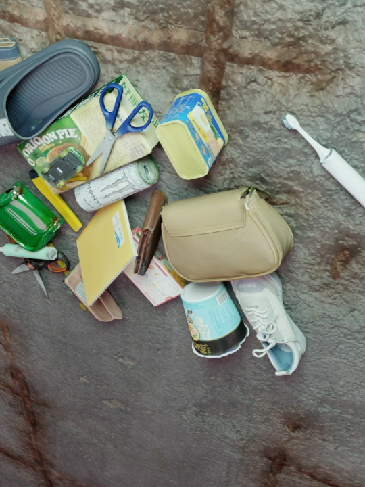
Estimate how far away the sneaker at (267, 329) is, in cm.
108.4
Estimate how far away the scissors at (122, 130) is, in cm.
91.9
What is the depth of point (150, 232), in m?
1.04
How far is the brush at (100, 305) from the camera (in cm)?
129.0
